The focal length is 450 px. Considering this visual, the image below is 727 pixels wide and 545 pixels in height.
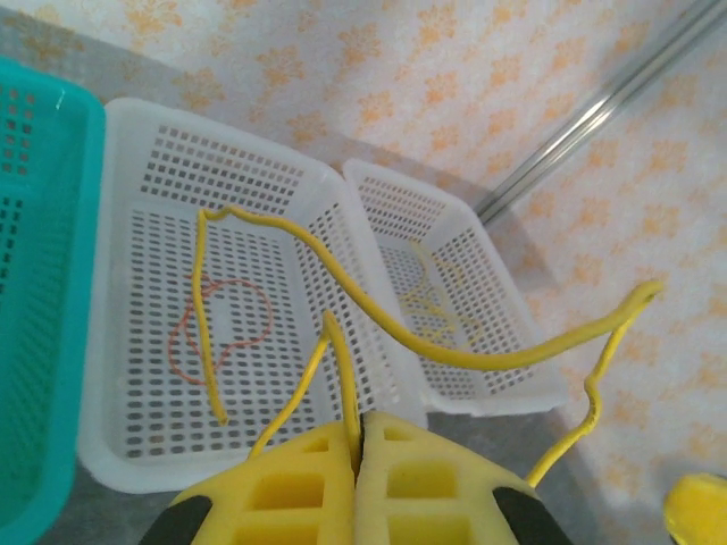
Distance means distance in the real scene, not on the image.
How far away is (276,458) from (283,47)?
19.82 inches

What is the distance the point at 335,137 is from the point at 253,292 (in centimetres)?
25.7

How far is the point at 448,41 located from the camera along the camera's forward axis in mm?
546

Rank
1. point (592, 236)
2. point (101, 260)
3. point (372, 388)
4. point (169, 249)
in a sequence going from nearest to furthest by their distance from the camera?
point (101, 260), point (372, 388), point (169, 249), point (592, 236)

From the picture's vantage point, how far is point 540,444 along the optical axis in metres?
0.64

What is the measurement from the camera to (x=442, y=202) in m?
0.69

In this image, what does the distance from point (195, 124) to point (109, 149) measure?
105 millimetres

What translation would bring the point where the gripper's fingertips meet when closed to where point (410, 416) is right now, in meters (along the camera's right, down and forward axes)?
(0.044, 0.088, 0.290)

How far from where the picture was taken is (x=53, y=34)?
40.8 centimetres

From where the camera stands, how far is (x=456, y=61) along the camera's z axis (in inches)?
22.60

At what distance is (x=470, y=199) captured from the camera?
84.1 cm

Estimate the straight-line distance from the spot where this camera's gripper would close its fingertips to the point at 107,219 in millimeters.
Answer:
300

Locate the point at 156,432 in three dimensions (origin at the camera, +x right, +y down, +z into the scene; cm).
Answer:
(-15.8, 12.4, 34.8)

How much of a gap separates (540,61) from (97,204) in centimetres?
58.6

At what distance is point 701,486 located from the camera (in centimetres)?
18.2

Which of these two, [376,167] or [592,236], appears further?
[592,236]

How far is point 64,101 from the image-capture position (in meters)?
0.36

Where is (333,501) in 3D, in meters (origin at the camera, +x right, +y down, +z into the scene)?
(-0.003, 0.031, 0.061)

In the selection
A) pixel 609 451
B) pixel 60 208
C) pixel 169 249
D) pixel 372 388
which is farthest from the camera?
pixel 609 451

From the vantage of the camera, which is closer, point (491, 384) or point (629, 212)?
point (491, 384)

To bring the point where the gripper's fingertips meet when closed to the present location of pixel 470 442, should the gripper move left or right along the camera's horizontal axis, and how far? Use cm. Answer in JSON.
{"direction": "right", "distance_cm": 14.0}

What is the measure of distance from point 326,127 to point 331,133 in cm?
1.2

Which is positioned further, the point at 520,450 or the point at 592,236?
the point at 592,236

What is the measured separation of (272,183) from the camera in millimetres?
521

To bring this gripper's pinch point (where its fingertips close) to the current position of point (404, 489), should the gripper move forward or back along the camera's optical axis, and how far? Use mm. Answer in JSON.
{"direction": "back", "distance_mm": 23}

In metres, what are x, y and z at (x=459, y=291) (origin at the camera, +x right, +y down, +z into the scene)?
(0.156, 0.027, 0.687)

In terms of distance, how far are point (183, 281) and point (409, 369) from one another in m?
0.24
